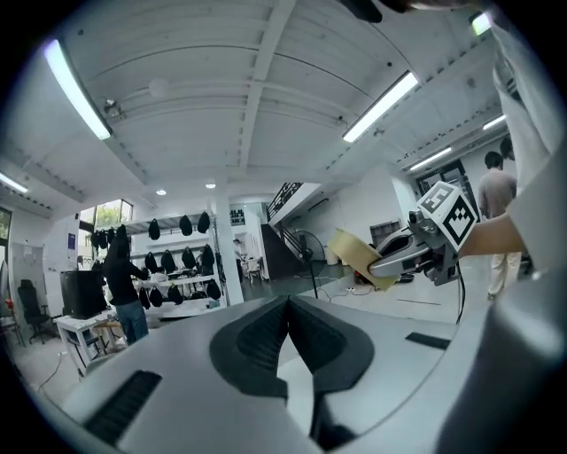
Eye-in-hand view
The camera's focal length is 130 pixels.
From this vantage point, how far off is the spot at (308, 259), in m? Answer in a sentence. Seen from the camera, the spot at (308, 259) lies at a depth of 2.124 metres.
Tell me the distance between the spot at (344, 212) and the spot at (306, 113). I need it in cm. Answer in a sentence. The segment joining the spot at (344, 212) and the spot at (306, 113) has a length of 341.4 centimetres.
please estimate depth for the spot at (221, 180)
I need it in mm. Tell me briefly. The depth of the spot at (221, 180) is 2263 millimetres.
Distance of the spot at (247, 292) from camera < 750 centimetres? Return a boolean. True
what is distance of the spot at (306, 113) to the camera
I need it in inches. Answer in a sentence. From the viewpoint of this photo, the spot at (306, 113) is 59.0 inches away.
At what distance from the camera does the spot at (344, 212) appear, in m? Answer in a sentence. Along the camera's viewing axis, the spot at (344, 212) is 4.280 metres out.
